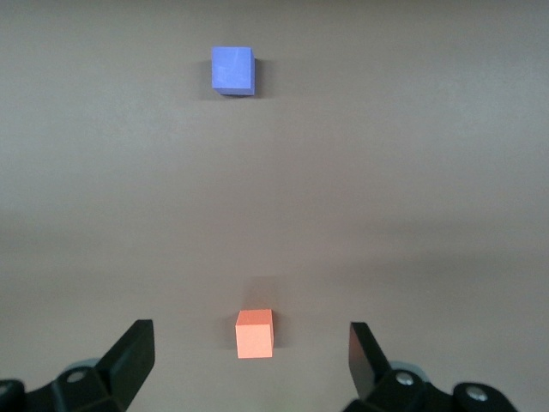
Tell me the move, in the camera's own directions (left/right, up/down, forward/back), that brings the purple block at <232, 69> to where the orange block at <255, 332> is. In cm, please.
2.8 right; 42.4 down; 8.3 forward
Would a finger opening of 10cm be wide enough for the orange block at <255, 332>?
yes
